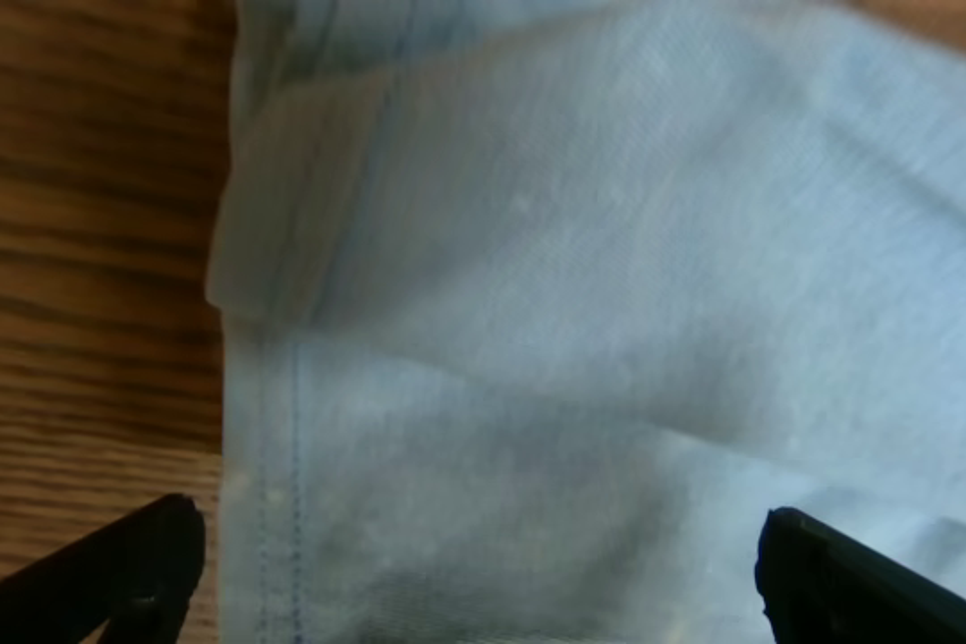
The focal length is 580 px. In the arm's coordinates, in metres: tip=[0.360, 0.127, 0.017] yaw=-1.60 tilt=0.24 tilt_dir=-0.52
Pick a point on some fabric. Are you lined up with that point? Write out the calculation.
Fabric: at (632, 294)
Going straight down, the gripper lands at: (467, 462)
Gap right in the image ≈ 0.032 m
Gap up in the image ≈ 0.034 m
Image right, in the arm's axes = (cos(yaw), sin(yaw)) = (cos(-1.60), sin(-1.60)) = (-0.029, -1.000)
Image up, in the arm's axes = (-sin(yaw), cos(yaw)) = (1.000, -0.029)
Move = gap right × image right + gap up × image up = 0.032 × (-0.029, -1.000) + 0.034 × (1.000, -0.029) = (0.033, -0.033) m
Target = tip + move = (0.360, 0.127) + (0.033, -0.033) = (0.393, 0.094) m
Length of the move = √(0.033² + (-0.033)²) = 0.047 m
Lined up (within 0.02 m)? 0.047 ≥ 0.02, so no
